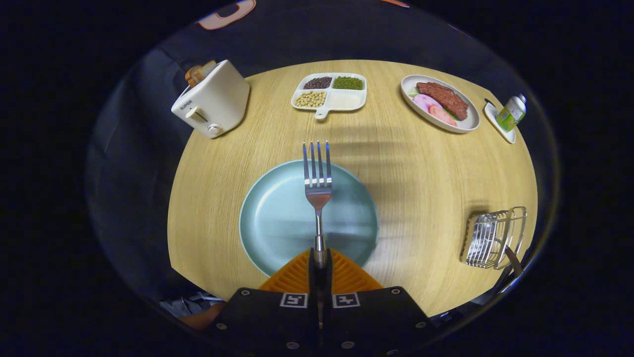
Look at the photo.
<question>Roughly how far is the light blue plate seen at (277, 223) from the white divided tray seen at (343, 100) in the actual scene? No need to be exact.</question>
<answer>approx. 30 centimeters</answer>
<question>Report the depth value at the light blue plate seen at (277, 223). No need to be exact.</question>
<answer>approx. 25 centimeters</answer>
